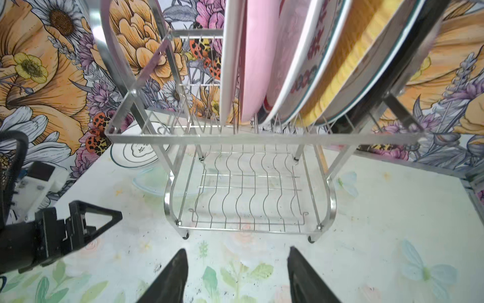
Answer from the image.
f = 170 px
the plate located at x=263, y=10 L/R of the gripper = right
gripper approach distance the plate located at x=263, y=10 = 9 centimetres
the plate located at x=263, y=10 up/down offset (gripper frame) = 12 centimetres up
